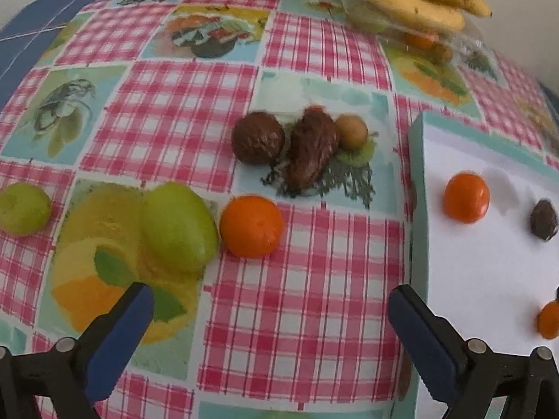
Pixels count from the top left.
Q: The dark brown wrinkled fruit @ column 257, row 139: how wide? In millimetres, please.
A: 34 millimetres.
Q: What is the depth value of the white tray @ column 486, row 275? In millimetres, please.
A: 169 millimetres.
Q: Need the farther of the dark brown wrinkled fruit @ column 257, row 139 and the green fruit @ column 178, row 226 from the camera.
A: The dark brown wrinkled fruit.
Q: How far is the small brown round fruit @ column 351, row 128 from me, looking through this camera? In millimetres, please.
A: 190 millimetres.
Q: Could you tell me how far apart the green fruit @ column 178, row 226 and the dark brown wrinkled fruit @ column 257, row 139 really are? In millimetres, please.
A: 73 millimetres.
